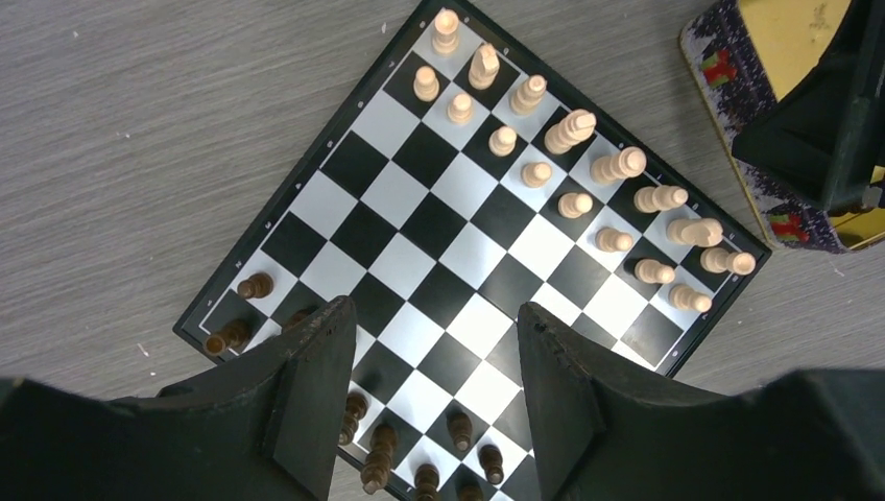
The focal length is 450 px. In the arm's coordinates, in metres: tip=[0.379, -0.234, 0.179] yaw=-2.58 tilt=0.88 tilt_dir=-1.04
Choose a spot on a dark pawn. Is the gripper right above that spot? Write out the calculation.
Dark pawn: pixel (489, 454)
Going straight down, the gripper lands at: (430, 282)
Gap right in the image ≈ 0.038 m
Gap up in the image ≈ -0.112 m
Image right, in the arm's axes = (cos(yaw), sin(yaw)) = (cos(-2.58), sin(-2.58)) = (-0.846, -0.533)
Image up, in the arm's axes = (-sin(yaw), cos(yaw)) = (0.533, -0.846)
Move = gap right × image right + gap up × image up = 0.038 × (-0.846, -0.533) + (-0.112) × (0.533, -0.846) = (-0.092, 0.074) m
Target = tip + move = (0.379, -0.234) + (-0.092, 0.074) = (0.287, -0.160) m
Distance to move = √((-0.092)² + 0.074²) = 0.118 m
Lined up (within 0.02 m)? 0.118 ≥ 0.02, so no
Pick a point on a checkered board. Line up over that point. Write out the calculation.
Checkered board: pixel (404, 223)
Going straight down, the gripper lands at: (430, 282)
Gap right in the image ≈ -0.017 m
Gap up in the image ≈ 0.037 m
Image right, in the arm's axes = (cos(yaw), sin(yaw)) = (cos(-2.58), sin(-2.58)) = (-0.846, -0.533)
Image up, in the arm's axes = (-sin(yaw), cos(yaw)) = (0.533, -0.846)
Move = gap right × image right + gap up × image up = -0.017 × (-0.846, -0.533) + 0.037 × (0.533, -0.846) = (0.034, -0.022) m
Target = tip + move = (0.379, -0.234) + (0.034, -0.022) = (0.413, -0.256) m
Distance to move = √(0.034² + (-0.022)²) = 0.040 m
Already lined up (within 0.02 m)? 0.040 ≥ 0.02, so no
